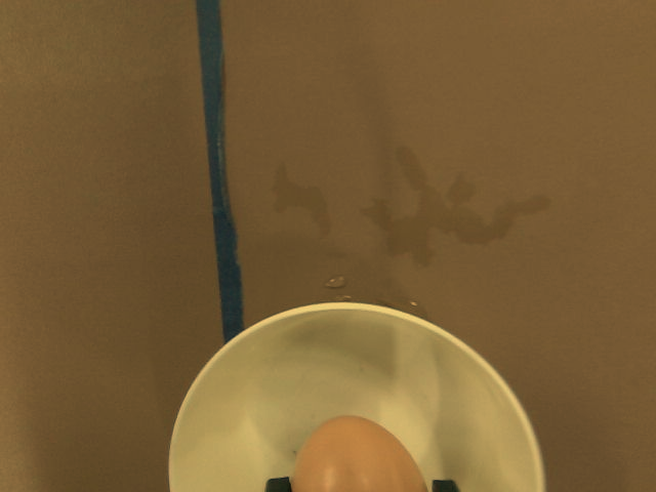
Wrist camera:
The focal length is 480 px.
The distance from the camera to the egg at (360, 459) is 15.6 centimetres.
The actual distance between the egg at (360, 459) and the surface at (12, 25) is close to 22.5 centimetres.
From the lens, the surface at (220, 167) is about 19.6 centimetres away.
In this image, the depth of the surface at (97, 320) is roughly 21.1 centimetres.
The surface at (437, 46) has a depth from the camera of 17.9 centimetres.
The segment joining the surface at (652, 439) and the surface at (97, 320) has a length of 23.3 centimetres.
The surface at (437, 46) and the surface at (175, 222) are 12.6 centimetres apart.
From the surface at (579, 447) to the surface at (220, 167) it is 18.1 centimetres.
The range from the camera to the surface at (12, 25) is 20.2 centimetres.
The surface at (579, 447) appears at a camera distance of 18.7 centimetres.
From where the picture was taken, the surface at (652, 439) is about 18.3 centimetres away.
